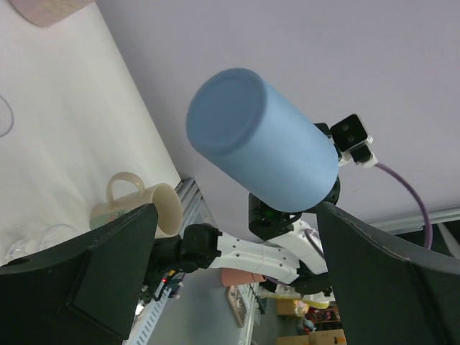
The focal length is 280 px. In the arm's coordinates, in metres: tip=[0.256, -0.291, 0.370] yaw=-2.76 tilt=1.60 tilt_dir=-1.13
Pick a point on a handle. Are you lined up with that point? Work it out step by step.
Handle: pixel (131, 177)
Where the gripper would land if lowered straight down: left of the picture
Gap right in the picture: about 0.114 m
Gap up in the picture: about 0.211 m
Picture right, in the arm's axes = (cos(yaw), sin(yaw)) = (cos(-2.76), sin(-2.76)) = (-0.928, -0.372)
Picture up, in the arm's axes = (-sin(yaw), cos(yaw)) = (0.372, -0.928)
Move = gap right * picture right + gap up * picture up = 0.114 * (-0.928, -0.372) + 0.211 * (0.372, -0.928) = (-0.027, -0.238) m
Goal = tip + move = (0.256, -0.291) + (-0.027, -0.238) = (0.229, -0.529) m
Length of the move = sqrt((-0.027)^2 + (-0.238)^2) = 0.240 m
Lined up (within 0.02 m)? 0.240 >= 0.02, so no
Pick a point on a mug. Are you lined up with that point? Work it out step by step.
Mug: pixel (162, 194)
Where the gripper would land if lowered straight down: left of the picture
Gap right in the picture: about 0.184 m
Gap up in the picture: about 0.228 m
Picture right, in the arm's axes = (cos(yaw), sin(yaw)) = (cos(-2.76), sin(-2.76)) = (-0.928, -0.372)
Picture up, in the arm's axes = (-sin(yaw), cos(yaw)) = (0.372, -0.928)
Move = gap right * picture right + gap up * picture up = 0.184 * (-0.928, -0.372) + 0.228 * (0.372, -0.928) = (-0.086, -0.280) m
Goal = tip + move = (0.256, -0.291) + (-0.086, -0.280) = (0.170, -0.571) m
Length of the move = sqrt((-0.086)^2 + (-0.280)^2) = 0.293 m
Lined up (within 0.02 m)? 0.293 >= 0.02, so no
